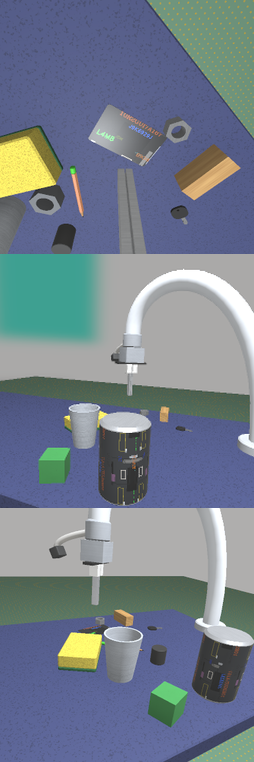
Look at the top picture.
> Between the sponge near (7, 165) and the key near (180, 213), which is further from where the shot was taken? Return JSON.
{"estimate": "key"}
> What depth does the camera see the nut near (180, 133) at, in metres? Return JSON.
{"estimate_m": 0.195}
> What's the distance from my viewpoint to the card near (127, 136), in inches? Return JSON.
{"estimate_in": 7.8}
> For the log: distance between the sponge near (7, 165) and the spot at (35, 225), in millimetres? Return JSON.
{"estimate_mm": 156}
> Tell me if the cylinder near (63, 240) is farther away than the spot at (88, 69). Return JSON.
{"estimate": true}
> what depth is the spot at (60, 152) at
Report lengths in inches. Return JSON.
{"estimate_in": 8.0}
